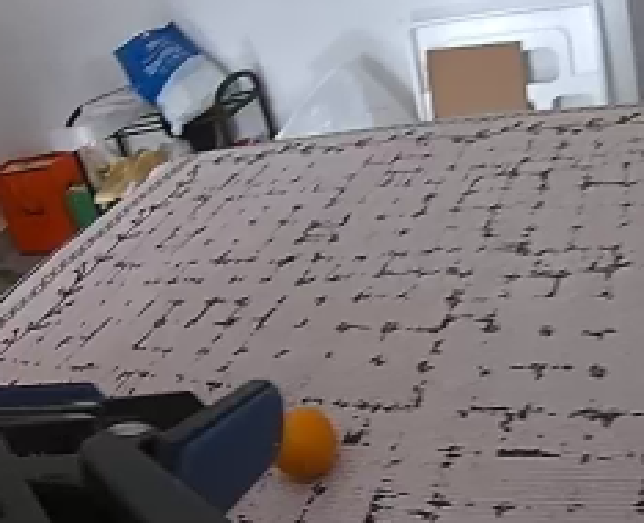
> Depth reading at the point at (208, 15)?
Relative to the camera, the point at (208, 15) sits at a depth of 1.94 metres.
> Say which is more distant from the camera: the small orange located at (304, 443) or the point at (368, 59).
Between the small orange located at (304, 443) and the point at (368, 59), the object deeper in the scene is the point at (368, 59).
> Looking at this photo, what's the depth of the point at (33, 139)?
In camera coordinates, the point at (33, 139) has a depth of 2.48 metres.
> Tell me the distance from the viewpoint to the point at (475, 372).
From where the picture was taken, the point at (475, 372) is about 0.26 metres away.
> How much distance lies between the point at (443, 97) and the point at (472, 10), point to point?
As the crow flies, the point at (443, 97) to the point at (472, 10) is 0.22 metres.
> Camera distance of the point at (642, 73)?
The point at (642, 73) has a depth from the camera of 1.50 metres.
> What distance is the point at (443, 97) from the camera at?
The point at (443, 97) is at a depth of 1.70 metres.
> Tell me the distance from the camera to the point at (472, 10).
The point at (472, 10) lies at roughly 1.62 metres from the camera.
